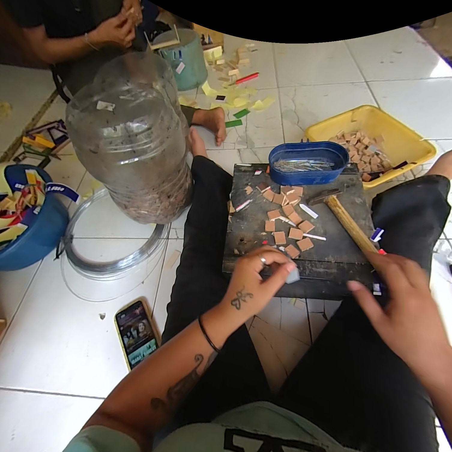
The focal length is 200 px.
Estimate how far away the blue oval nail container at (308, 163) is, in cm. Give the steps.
Edge pixels: (268, 163), (349, 161)
Actual size ≈ 17.5 cm
Size in pixels = √((349 - 268)² + (163 - 161)²) = 81 px
Distance from the camera = focal length · actual size / size in pixels = 200 · 17.5 / 81 = 43.2 cm
